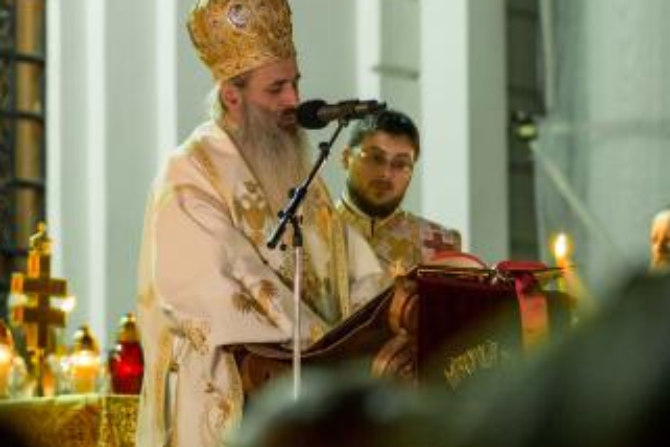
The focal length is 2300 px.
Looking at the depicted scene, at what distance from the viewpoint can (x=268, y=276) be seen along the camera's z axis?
690 cm

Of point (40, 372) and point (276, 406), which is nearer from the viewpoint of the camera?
point (276, 406)

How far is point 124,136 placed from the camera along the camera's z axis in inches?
455

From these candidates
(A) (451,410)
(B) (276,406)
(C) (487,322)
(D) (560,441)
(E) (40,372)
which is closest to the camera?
(D) (560,441)

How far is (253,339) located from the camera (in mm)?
6817

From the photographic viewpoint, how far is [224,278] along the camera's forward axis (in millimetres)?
6883

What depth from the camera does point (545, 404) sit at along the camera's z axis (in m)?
1.13

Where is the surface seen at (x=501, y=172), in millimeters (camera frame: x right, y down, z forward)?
(919, -282, 12684)

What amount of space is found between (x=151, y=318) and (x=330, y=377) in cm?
505

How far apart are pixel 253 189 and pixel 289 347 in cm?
74

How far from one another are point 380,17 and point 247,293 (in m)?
5.67

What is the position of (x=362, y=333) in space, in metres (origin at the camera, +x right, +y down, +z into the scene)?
(0.07, 0.30, 6.28)

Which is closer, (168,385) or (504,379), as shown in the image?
(504,379)

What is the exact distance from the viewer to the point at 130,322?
983 cm

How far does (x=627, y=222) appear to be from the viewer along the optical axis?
1277 cm

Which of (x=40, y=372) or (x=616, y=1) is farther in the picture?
(x=616, y=1)

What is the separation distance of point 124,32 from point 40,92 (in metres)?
0.54

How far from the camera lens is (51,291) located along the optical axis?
935 centimetres

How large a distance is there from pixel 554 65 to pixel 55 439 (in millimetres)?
5452

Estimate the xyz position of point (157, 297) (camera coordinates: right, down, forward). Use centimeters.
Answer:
(-54, 23, 704)

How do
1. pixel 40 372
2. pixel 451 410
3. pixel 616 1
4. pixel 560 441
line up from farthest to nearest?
pixel 616 1 > pixel 40 372 > pixel 451 410 > pixel 560 441

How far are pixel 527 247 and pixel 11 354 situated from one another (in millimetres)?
4610

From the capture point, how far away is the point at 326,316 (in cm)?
737
